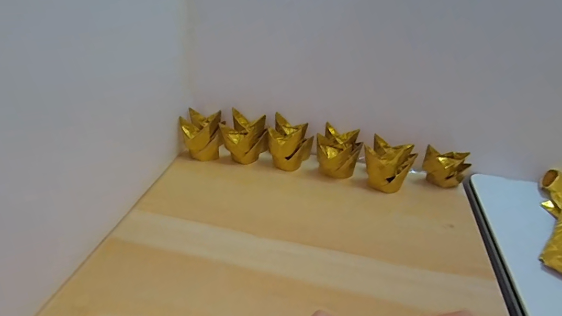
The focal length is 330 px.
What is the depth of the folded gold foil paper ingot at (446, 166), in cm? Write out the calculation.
Opposite edges: (424, 156), (471, 165)
Real span ~ 7.2 cm
Span in the image = sqrt((471 - 424)**2 + (165 - 156)**2) = 48 px
Distance from the camera = focal length * real span / span in the image = 330 * 7.2 / 48 = 49.5 cm
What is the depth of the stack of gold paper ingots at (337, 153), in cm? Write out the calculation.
Opposite edges: (328, 122), (328, 176)
Real span ~ 8.8 cm
Span in the image = 176 - 122 = 54 px
Distance from the camera = focal length * real span / span in the image = 330 * 8.8 / 54 = 53.8 cm
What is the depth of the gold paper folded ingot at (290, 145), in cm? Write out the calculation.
Opposite edges: (279, 113), (280, 169)
Real span ~ 9.2 cm
Span in the image = sqrt((280 - 279)**2 + (169 - 113)**2) = 56 px
Distance from the camera = focal length * real span / span in the image = 330 * 9.2 / 56 = 54.2 cm
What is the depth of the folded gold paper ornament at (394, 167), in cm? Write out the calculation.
Opposite edges: (377, 134), (377, 190)
Real span ~ 8.6 cm
Span in the image = 190 - 134 = 56 px
Distance from the camera = focal length * real span / span in the image = 330 * 8.6 / 56 = 50.7 cm
